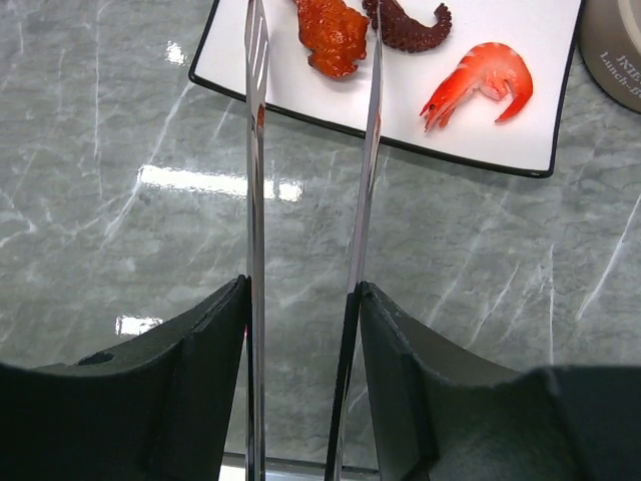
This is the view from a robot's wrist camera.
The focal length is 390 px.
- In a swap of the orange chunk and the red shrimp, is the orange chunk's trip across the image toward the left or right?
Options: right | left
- right
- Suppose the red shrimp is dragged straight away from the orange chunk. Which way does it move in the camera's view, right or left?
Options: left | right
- right
